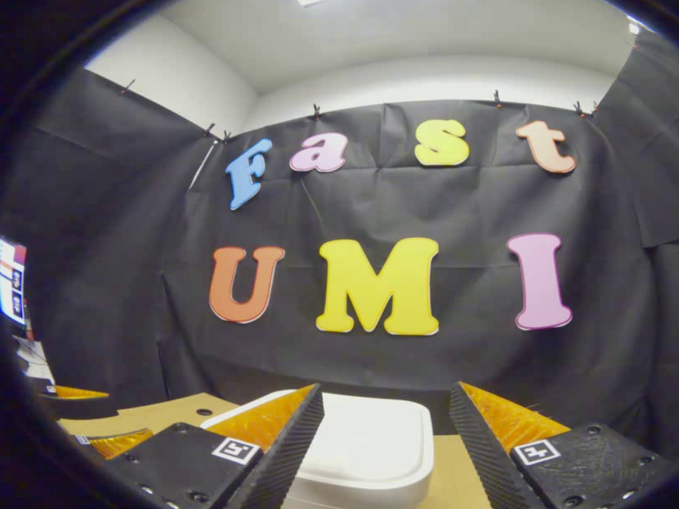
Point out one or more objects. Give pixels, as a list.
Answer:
- bin [371,455]

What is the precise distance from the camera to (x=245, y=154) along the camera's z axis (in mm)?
1101

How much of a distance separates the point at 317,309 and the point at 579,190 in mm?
920

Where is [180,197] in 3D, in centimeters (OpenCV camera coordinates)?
(-75.0, -30.3, 103.1)

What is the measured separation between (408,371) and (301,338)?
331 millimetres

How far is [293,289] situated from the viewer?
0.806m

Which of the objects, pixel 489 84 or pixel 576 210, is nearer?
pixel 576 210

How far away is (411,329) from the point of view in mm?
645

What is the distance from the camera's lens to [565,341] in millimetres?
460

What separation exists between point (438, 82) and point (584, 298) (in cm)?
151.8

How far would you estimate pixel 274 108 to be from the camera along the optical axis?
1.715 m

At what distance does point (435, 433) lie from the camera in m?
0.525

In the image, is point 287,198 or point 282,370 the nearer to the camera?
point 282,370

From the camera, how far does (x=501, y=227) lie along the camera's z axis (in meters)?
0.635

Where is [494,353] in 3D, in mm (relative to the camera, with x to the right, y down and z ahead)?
(381, 283, 531)

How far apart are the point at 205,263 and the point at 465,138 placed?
108.7 cm

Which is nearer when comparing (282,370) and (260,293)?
(282,370)

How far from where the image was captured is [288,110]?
1.626m
